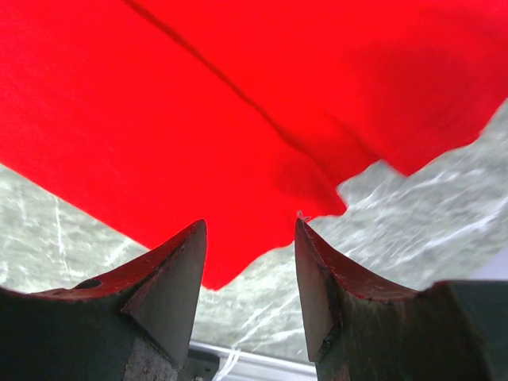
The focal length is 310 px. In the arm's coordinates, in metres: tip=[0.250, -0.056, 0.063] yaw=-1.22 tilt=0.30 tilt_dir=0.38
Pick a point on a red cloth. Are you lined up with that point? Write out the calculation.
Red cloth: pixel (164, 115)
Where the gripper would land: (253, 173)
Offset right in the picture ≈ -0.047 m
Offset up in the picture ≈ 0.037 m
Picture right, in the arm's axes = (cos(yaw), sin(yaw)) = (cos(-1.22), sin(-1.22)) = (0.344, -0.939)
Picture up, in the arm's axes = (-sin(yaw), cos(yaw)) = (0.939, 0.344)
Move = offset right × picture right + offset up × picture up = -0.047 × (0.344, -0.939) + 0.037 × (0.939, 0.344) = (0.019, 0.057) m
Goal = tip + move = (0.250, -0.056) + (0.019, 0.057) = (0.269, 0.001) m
Length of the move = √(0.019² + 0.057²) = 0.060 m
Lined up (within 0.02 m)? 0.060 ≥ 0.02, so no
